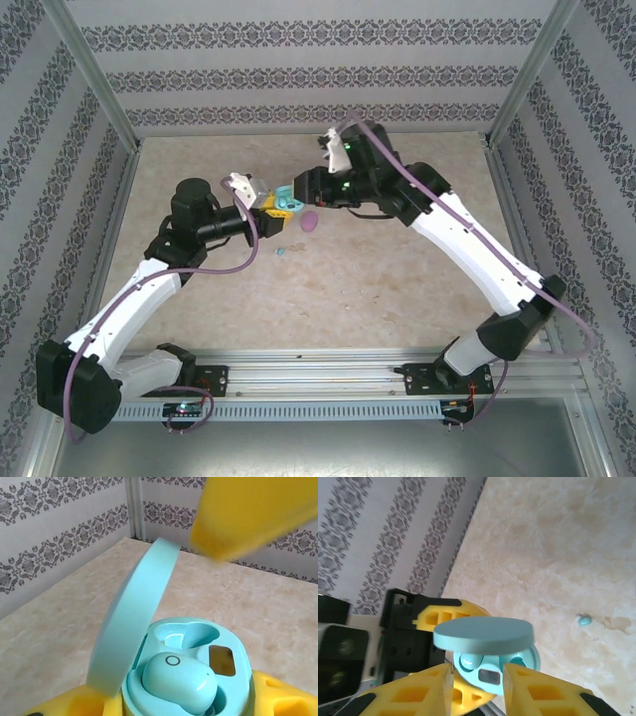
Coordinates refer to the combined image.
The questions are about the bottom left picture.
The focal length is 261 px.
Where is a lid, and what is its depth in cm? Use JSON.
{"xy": [127, 630], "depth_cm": 5.6}
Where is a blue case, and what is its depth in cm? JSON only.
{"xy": [242, 698], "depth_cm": 7.0}
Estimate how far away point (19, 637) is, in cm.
50.4
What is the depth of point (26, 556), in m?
0.57
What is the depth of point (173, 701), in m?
0.07
